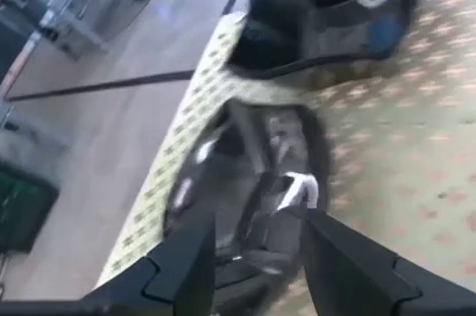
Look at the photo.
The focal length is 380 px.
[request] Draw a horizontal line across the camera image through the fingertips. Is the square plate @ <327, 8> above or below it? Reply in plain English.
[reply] In the camera image, the square plate @ <327, 8> is above the fingertips.
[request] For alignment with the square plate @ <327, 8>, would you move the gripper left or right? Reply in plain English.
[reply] The square plate @ <327, 8>? right.
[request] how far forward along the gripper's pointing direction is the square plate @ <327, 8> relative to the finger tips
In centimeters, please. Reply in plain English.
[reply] That'd be 12.8 cm.
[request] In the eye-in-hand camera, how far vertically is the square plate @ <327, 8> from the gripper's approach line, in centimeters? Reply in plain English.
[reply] Looks like 6.5 cm up.
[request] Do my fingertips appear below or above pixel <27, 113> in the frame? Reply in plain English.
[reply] The fingertips appear below pixel <27, 113> in the frame.
